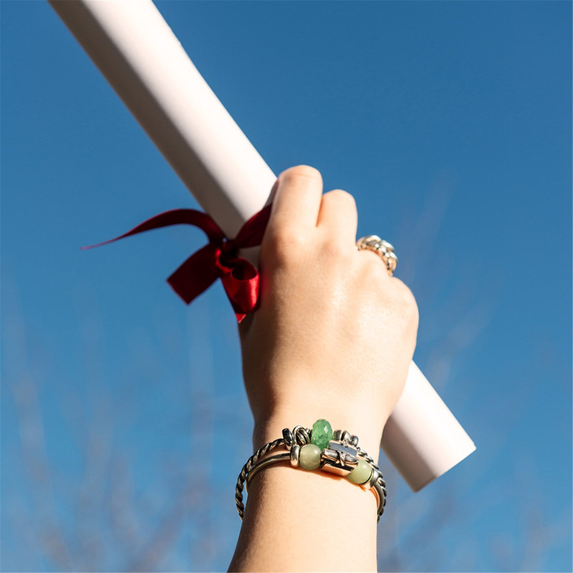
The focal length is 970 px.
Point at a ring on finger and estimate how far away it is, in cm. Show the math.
Position in the image: (379, 250)
Edges: (362, 236), (397, 265)
Apparent size = √((397 − 362)² + (265 − 236)²) = 45 px
Physical size ≈ 2.1 cm
Distance = focal length × physical size / apparent size = 970 × 2.1 / 45 = 45.3 cm
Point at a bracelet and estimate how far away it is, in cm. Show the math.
Position in the image: (316, 457)
Edges: (249, 458), (373, 461)
Apparent size = √((373 − 249)² + (461 − 458)²) = 124 px
Physical size ≈ 4.8 cm
Distance = focal length × physical size / apparent size = 970 × 4.8 / 124 = 37.5 cm
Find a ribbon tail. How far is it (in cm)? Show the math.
Position in the image: (170, 220)
Edges: (82, 247), (213, 220)
Apparent size = √((213 − 82)² + (247 − 220)²) = 134 px
Physical size ≈ 6.6 cm
Distance = focal length × physical size / apparent size = 970 × 6.6 / 134 = 47.8 cm
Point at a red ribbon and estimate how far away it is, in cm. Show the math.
Position in the image: (213, 258)
Edges: (137, 226), (257, 277)
Apparent size = √((257 − 137)² + (277 − 226)²) = 130 px
Physical size ≈ 6.4 cm
Distance = focal length × physical size / apparent size = 970 × 6.4 / 130 = 47.8 cm
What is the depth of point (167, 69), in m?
0.456
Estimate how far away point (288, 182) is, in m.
0.464
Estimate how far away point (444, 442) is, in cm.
46.8
